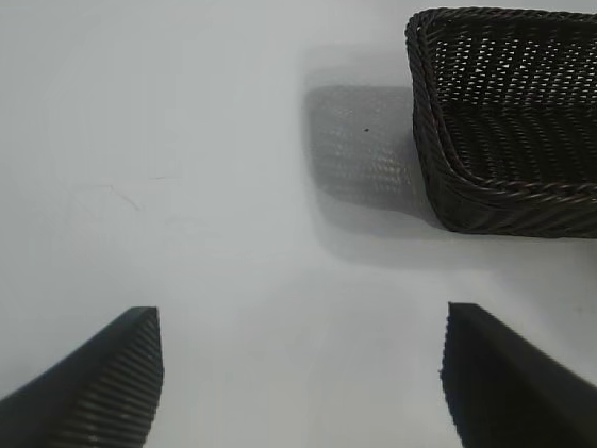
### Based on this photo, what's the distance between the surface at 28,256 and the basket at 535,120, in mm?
Around 440 millimeters.

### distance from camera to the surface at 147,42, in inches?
Maybe 21.8 inches.

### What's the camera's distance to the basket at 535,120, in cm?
50.2 centimeters.

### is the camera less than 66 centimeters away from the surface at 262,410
Yep.

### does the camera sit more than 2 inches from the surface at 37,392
Yep.

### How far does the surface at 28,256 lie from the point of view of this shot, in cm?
The depth is 39.8 centimeters.

